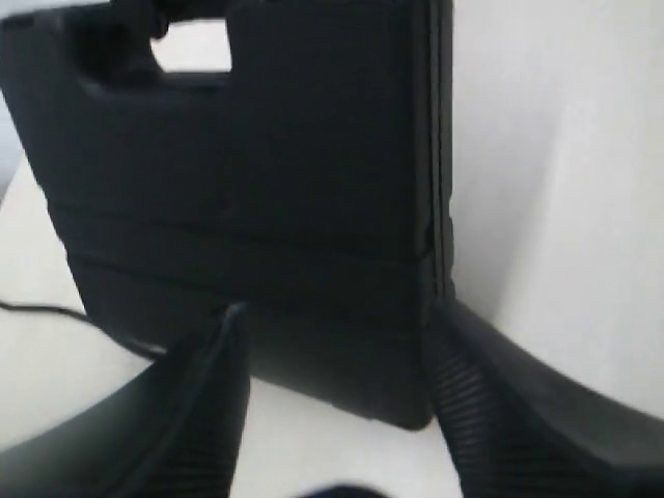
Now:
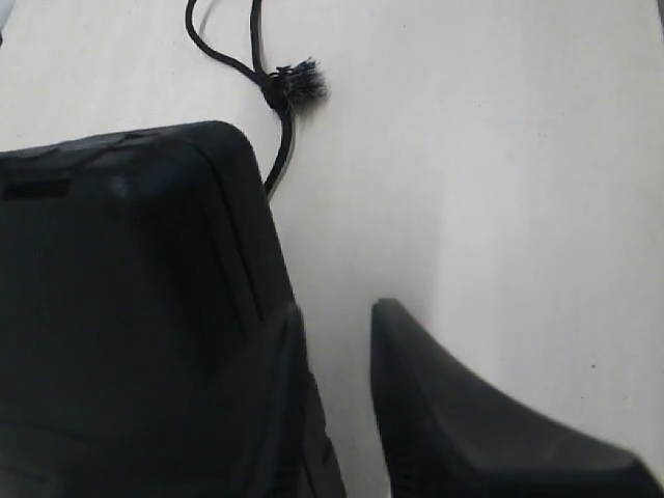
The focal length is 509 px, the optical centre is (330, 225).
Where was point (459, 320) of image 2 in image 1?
[557, 213]
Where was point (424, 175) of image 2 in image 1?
[534, 82]
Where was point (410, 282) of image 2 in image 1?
[511, 179]
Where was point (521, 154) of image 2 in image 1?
[637, 62]
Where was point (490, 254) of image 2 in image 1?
[595, 155]
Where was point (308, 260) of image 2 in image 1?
hidden
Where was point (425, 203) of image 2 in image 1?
[533, 108]
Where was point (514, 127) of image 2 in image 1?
[632, 36]
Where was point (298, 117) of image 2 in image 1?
hidden
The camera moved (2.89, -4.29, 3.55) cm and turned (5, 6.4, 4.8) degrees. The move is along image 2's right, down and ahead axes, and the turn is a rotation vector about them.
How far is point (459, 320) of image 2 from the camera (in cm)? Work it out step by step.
In image 1: (557, 213)
Lens distortion: small
Corrected for the turn = (557, 213) rotated by (-5, -6.4, -4.8) degrees = (492, 241)
Disparity in y = 241 − 320 = -79 px
Pixels from centre = 241 − 225 = 16 px
Depth = (focal length × move down − pixels from centre × move ahead) ÷ disparity = (509 × (-4.29) − 16 × 3.55) ÷ (-79) = (-2183.61 − 56.8) ÷ (-79) = -2240.41 ÷ (-79) = 28.4 cm
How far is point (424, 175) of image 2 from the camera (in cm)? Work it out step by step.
In image 1: (534, 82)
Lens distortion: small
Corrected for the turn = (534, 82) rotated by (-5, -6.4, -4.8) degrees = (457, 120)
Disparity in y = 120 − 175 = -55 px
Pixels from centre = 120 − 225 = -105 px
Depth = (focal length × move down − pixels from centre × move ahead) ÷ disparity = (509 × (-4.29) − (-105) × 3.55) ÷ (-55) = (-2183.61 − (-372.75)) ÷ (-55) = -1810.86 ÷ (-55) = 32.9 cm
